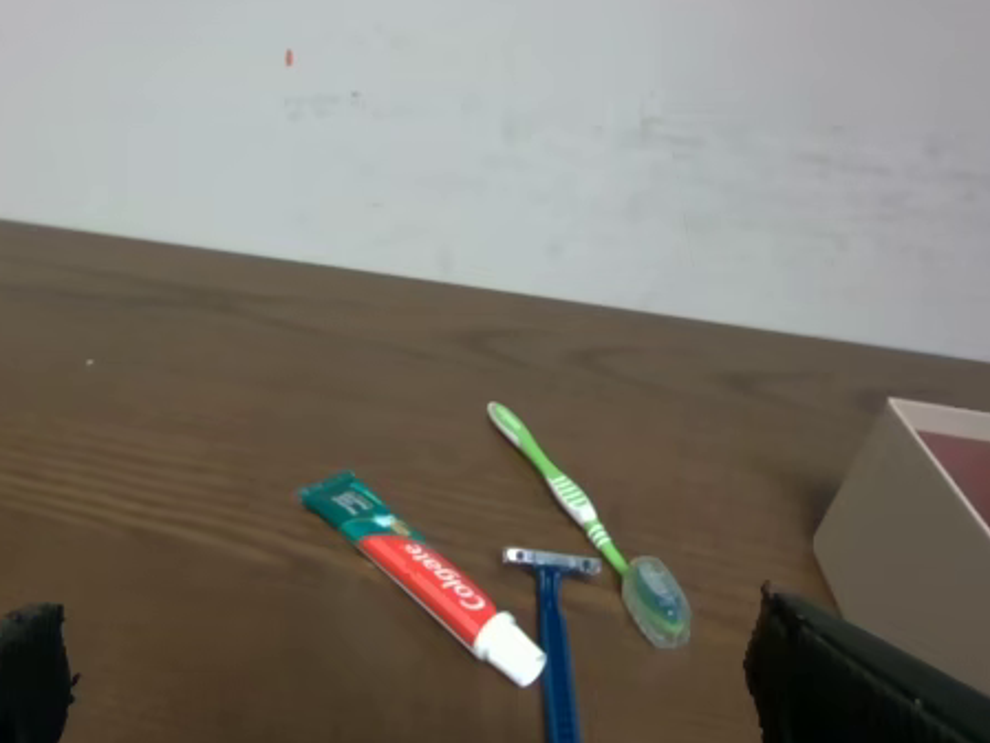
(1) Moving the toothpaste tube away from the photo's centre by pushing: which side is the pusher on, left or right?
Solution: Right.
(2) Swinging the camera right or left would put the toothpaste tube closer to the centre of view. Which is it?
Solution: Left.
